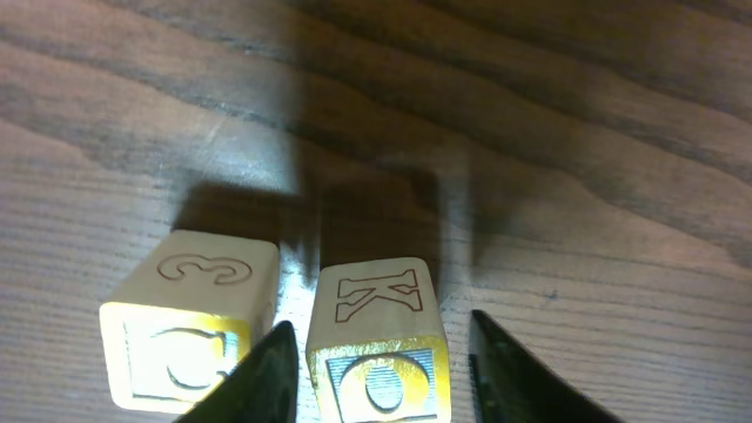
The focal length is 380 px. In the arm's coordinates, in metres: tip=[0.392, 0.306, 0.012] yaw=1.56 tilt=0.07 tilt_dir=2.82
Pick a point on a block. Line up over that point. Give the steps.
Block: pixel (186, 315)
Going straight down, the gripper lands at: (371, 349)
Error right in the picture ≈ -0.037 m
Error up in the picture ≈ 0.020 m
Picture right, in the arm's axes = (cos(yaw), sin(yaw)) = (cos(1.56), sin(1.56)) = (0.011, 1.000)
Picture up, in the arm's axes = (-sin(yaw), cos(yaw)) = (-1.000, 0.011)
Move = error right * picture right + error up * picture up = -0.037 * (0.011, 1.000) + 0.020 * (-1.000, 0.011) = (-0.020, -0.037) m
Goal = tip + move = (0.392, 0.306) + (-0.020, -0.037) = (0.372, 0.269) m
Distance to move = sqrt((-0.020)^2 + (-0.037)^2) = 0.042 m
Lined up already (within 0.02 m)? 0.042 >= 0.02, so no
